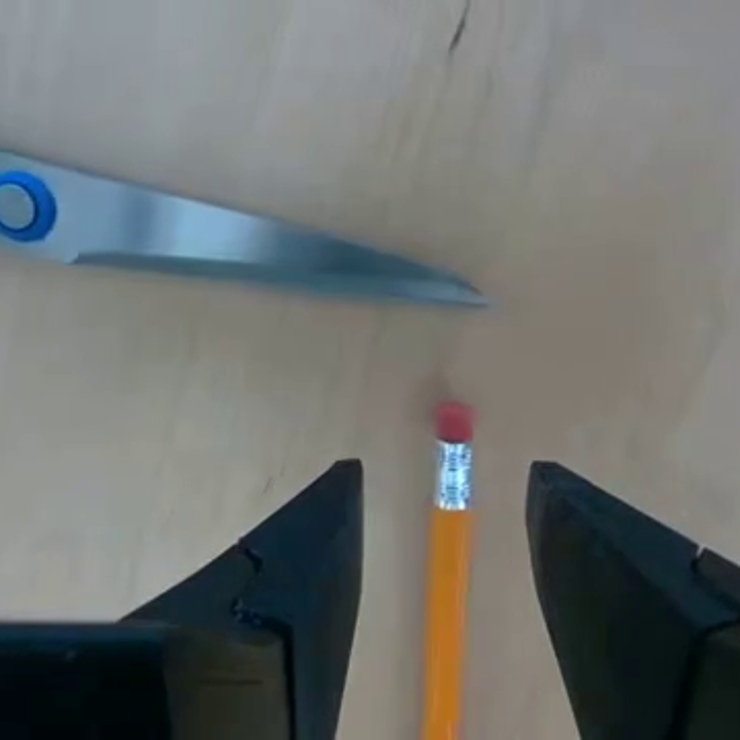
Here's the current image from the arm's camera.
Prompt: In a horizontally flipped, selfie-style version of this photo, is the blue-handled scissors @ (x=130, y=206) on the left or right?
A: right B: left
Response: A

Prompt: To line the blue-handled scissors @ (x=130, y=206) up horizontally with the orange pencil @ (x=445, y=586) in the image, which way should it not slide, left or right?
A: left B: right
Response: A

